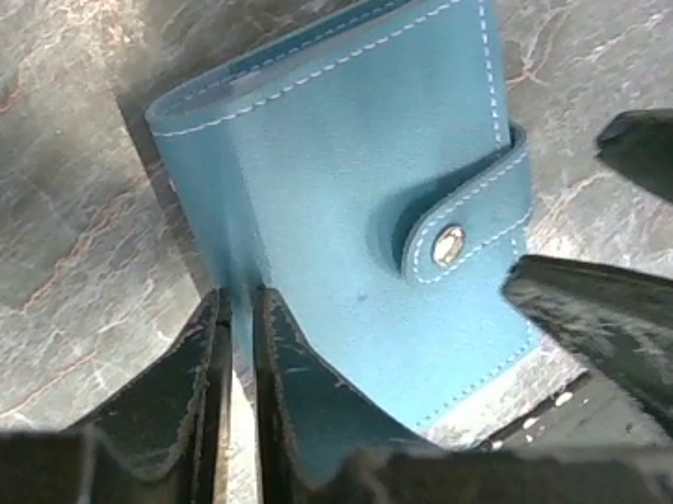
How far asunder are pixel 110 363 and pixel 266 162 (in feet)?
0.191

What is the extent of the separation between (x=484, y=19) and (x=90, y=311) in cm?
10.1

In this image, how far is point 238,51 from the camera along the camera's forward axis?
5.66 inches

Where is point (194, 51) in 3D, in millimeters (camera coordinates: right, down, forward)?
(-28, -39, 139)

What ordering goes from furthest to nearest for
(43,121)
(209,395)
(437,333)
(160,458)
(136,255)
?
(437,333), (136,255), (43,121), (209,395), (160,458)

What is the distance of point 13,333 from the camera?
141mm

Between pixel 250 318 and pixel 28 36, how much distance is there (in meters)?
0.070

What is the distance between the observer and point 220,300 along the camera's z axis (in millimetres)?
138

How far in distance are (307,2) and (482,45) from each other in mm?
37

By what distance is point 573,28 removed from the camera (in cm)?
19.3

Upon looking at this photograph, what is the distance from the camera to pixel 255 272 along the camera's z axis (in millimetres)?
147

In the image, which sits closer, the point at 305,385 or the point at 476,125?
the point at 305,385

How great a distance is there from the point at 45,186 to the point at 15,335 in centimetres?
3.2

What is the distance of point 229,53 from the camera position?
143mm

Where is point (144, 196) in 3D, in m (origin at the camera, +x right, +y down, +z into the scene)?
(-0.039, -0.011, 0.145)

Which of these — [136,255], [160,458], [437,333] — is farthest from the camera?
[437,333]

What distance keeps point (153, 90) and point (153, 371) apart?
6.1 cm

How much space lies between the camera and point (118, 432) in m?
0.078

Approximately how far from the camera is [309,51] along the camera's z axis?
5.35 inches

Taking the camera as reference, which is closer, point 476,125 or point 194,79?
point 194,79

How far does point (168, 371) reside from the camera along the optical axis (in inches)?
3.94

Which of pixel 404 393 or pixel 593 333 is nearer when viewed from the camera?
pixel 593 333

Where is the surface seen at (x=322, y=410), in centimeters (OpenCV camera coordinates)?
(-0.2, 1.9, 8.8)
